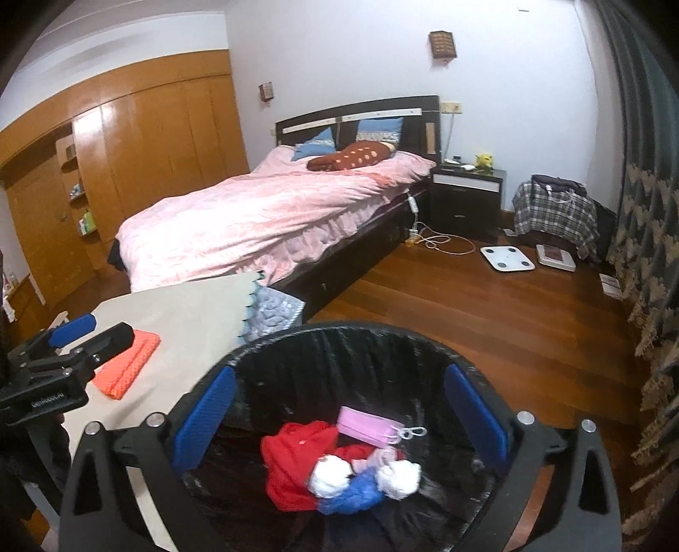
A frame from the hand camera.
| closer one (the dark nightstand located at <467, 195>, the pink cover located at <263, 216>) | pink cover |
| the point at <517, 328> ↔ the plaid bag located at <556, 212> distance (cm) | 93.8 |
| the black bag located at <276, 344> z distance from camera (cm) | 33.3 |
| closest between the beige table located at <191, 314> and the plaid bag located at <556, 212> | beige table |
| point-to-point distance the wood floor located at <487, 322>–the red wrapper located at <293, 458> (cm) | 98.6 |
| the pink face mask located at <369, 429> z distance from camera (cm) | 31.3 |
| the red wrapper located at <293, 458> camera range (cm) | 27.8 |
